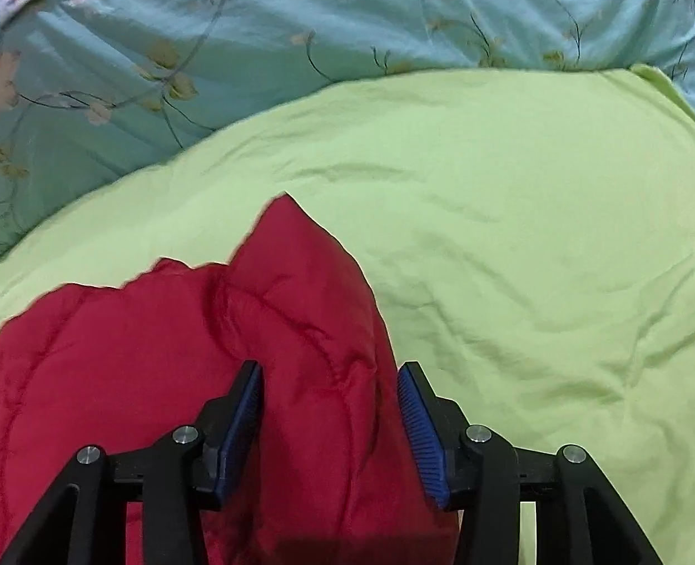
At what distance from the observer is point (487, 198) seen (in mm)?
232

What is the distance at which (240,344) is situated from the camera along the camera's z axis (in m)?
0.125

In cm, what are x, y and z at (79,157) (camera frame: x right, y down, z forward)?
(-33.0, -15.7, 30.7)

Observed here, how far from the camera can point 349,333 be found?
0.117 m

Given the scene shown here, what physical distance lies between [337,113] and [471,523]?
0.345 metres

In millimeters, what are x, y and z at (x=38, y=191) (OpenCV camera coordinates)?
(-416, -124, 308)

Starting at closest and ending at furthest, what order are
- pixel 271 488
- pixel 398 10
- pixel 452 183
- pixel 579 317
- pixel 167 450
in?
1. pixel 167 450
2. pixel 271 488
3. pixel 579 317
4. pixel 452 183
5. pixel 398 10

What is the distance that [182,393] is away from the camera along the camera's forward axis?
4.48 inches

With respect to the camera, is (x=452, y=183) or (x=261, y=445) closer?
(x=261, y=445)

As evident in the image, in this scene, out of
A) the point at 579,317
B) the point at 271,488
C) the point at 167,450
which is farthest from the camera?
the point at 579,317

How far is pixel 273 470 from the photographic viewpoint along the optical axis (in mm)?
93

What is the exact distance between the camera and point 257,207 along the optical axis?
0.280 m

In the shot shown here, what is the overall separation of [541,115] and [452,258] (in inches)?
8.65

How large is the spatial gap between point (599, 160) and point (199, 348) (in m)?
0.341

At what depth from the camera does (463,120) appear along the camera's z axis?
287 mm

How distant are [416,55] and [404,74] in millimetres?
29

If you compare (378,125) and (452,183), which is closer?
(452,183)

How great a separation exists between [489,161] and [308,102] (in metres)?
0.200

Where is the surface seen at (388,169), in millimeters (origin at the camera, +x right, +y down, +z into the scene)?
(35, -92, 268)

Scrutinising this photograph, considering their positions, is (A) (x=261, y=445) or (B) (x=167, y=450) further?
(A) (x=261, y=445)

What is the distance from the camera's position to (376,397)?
108 millimetres

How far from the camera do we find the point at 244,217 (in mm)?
276

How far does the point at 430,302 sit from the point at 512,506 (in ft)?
0.499
